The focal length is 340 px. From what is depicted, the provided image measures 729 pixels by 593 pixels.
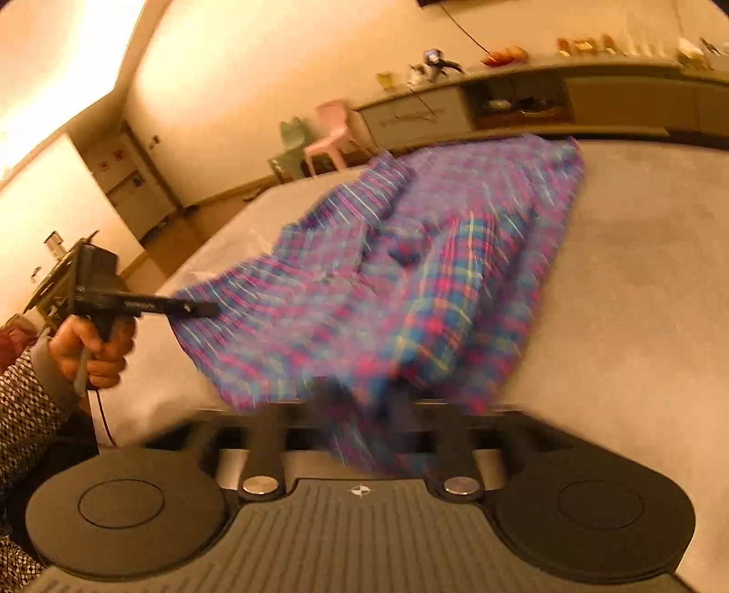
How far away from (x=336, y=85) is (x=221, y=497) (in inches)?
104.86

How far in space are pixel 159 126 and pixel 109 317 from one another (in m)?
5.105

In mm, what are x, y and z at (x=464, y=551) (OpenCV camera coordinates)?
(17, 41, 45)

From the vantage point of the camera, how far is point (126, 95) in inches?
141.68

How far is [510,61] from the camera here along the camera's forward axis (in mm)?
1239

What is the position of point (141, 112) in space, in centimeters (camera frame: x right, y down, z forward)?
(-329.0, -289.8, 380.9)

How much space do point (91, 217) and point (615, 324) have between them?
199.61 inches

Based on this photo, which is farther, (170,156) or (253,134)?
(170,156)

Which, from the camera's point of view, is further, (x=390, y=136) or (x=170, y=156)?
(x=170, y=156)

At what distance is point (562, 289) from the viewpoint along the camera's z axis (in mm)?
231

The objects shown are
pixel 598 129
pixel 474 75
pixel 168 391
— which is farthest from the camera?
pixel 474 75

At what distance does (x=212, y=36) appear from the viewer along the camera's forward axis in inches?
87.01

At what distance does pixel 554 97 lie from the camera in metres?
1.215

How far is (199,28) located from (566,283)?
11.939 feet

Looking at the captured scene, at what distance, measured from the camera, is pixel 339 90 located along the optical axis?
217.4cm

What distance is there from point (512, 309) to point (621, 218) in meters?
0.165

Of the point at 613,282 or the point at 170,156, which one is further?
the point at 170,156

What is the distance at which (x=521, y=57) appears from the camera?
1.206 m

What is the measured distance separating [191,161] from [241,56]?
7.362ft

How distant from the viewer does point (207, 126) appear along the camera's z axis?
10.747 feet

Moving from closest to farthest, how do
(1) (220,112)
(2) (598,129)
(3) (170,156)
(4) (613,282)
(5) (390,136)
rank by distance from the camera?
(4) (613,282), (2) (598,129), (5) (390,136), (1) (220,112), (3) (170,156)

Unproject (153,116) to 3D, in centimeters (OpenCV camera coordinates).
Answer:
(-295.4, -269.8, 373.9)

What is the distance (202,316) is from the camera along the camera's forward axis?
1.183 ft
